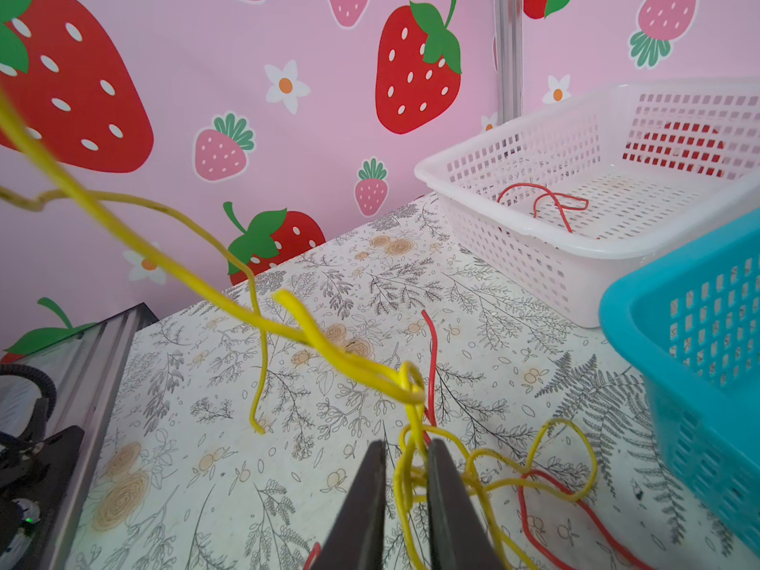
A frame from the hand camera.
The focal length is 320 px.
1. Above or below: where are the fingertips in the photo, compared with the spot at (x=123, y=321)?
In the photo, the fingertips are below the spot at (x=123, y=321).
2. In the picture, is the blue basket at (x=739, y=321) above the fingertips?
Yes.
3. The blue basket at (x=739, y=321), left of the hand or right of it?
Going by the photo, right.
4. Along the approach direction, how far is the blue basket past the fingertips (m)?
Still 0.090 m.
